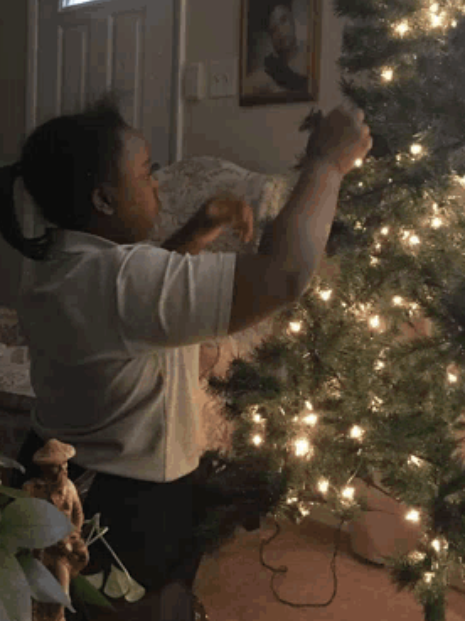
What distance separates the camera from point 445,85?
1.51 metres

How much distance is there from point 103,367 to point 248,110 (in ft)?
6.17

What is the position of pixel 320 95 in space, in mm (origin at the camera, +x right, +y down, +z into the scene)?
(282, -684, 2724)

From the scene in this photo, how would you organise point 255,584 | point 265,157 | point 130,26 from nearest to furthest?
point 255,584, point 265,157, point 130,26

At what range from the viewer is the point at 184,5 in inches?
125

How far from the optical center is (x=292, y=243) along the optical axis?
1.14 metres

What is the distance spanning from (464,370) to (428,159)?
375 mm

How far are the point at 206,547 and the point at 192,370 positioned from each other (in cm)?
53

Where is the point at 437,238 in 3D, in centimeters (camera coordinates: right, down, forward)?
(38, -13, 162)

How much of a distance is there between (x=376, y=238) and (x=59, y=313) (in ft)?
2.27

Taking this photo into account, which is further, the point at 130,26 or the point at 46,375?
the point at 130,26

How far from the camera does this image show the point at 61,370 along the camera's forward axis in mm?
1285

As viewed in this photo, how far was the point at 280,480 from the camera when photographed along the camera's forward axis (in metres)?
1.74

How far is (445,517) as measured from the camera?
153 centimetres

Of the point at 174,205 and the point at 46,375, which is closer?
the point at 46,375

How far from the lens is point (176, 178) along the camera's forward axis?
2769 millimetres

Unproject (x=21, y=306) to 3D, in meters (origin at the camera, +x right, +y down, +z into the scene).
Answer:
(-0.32, -0.01, 1.31)

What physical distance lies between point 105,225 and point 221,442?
123cm

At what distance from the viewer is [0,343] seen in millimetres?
2899

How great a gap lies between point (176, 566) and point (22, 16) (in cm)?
332

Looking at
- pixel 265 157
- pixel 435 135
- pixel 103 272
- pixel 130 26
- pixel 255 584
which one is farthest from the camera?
pixel 130 26

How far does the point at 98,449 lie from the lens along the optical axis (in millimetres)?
1263
